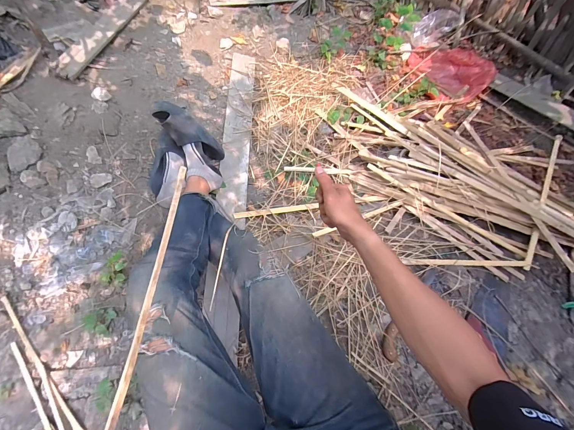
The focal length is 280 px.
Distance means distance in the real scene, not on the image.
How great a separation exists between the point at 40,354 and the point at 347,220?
854mm

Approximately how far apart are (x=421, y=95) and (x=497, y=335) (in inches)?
38.57

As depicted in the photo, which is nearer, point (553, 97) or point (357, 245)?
point (357, 245)

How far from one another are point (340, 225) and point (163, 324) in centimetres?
35.1

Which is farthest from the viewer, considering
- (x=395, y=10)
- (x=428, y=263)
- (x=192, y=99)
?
(x=395, y=10)

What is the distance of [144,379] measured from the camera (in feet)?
1.487

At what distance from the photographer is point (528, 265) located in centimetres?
87.0

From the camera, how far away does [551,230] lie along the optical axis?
913mm

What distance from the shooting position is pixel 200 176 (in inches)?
33.78

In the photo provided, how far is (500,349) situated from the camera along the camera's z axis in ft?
2.526

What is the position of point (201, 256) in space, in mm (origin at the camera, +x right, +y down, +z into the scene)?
(-204, 97, 650)

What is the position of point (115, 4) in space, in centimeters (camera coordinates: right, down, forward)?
(-74.4, -91.5, 117.0)

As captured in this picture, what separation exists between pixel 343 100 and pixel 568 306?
1030 millimetres

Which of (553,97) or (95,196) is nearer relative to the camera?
(95,196)

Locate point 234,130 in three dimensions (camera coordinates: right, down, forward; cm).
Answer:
(-21.6, -34.5, 111.8)

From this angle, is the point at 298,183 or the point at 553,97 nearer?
the point at 298,183

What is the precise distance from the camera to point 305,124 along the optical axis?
115.0cm

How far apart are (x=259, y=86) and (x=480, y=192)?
95.5 cm

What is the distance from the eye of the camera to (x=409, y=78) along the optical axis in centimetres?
130.4

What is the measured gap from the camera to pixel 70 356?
0.716m

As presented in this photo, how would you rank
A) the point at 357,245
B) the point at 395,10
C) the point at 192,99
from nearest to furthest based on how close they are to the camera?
the point at 357,245
the point at 192,99
the point at 395,10

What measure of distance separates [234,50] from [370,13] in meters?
0.795

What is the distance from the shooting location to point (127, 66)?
1.107 metres
